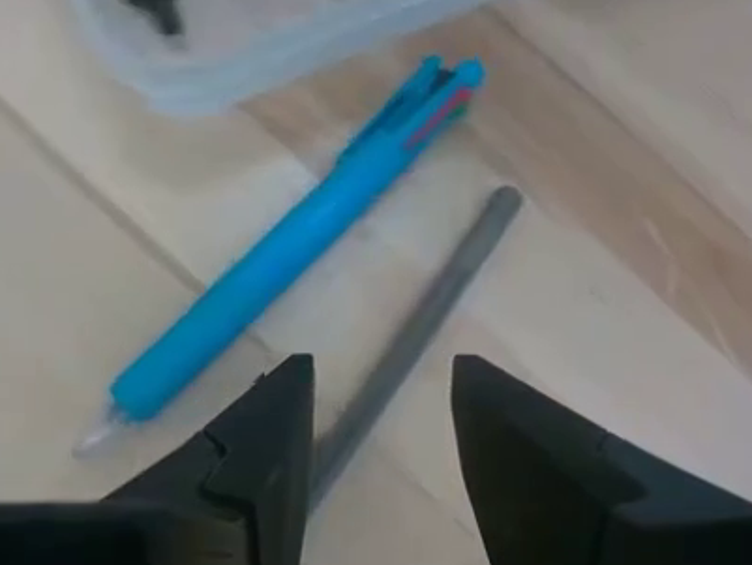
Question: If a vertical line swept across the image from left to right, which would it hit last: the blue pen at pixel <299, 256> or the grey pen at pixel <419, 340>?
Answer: The grey pen.

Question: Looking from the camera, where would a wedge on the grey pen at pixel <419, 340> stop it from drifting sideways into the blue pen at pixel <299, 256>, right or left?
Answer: Left.

